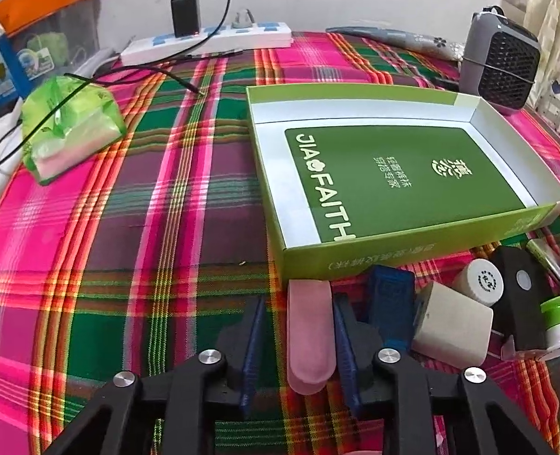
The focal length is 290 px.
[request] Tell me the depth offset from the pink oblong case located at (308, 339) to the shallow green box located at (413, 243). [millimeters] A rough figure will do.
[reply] 22
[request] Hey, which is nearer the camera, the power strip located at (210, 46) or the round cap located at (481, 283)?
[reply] round cap
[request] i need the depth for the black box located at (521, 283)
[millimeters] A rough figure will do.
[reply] 113
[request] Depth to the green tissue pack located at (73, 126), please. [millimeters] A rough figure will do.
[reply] 171
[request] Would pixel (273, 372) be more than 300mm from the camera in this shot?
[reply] No.
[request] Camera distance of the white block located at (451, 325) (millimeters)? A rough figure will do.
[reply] 106
